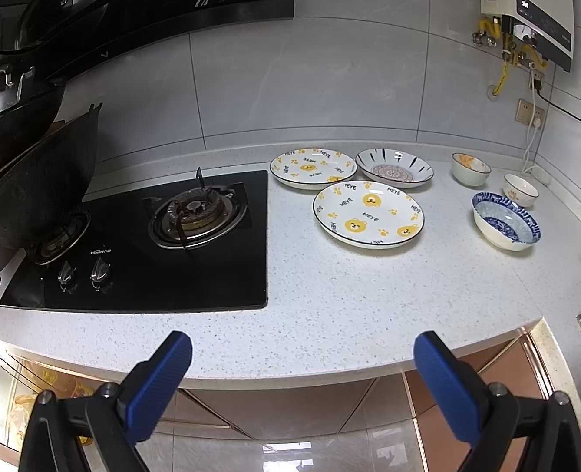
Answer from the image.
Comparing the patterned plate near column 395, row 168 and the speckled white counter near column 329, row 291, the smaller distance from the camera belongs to the speckled white counter.
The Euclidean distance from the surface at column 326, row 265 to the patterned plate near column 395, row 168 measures 39.0cm.
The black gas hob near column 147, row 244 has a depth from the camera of 43.6cm.
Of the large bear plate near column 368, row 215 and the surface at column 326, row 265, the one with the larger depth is the large bear plate near column 368, row 215.
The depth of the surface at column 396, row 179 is 54.1cm.
